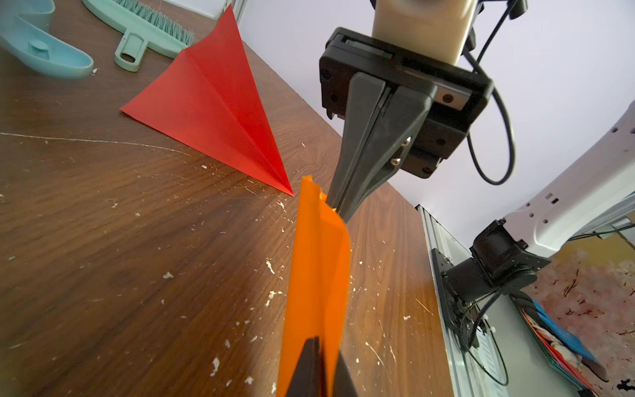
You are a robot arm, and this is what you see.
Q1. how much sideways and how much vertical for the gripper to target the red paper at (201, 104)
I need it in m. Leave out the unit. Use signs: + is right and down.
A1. [-0.151, -0.079]

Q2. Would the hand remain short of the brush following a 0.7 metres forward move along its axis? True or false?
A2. false

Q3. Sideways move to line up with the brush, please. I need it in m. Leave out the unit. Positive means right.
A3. -0.232

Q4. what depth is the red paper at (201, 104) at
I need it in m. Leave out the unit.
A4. 0.288

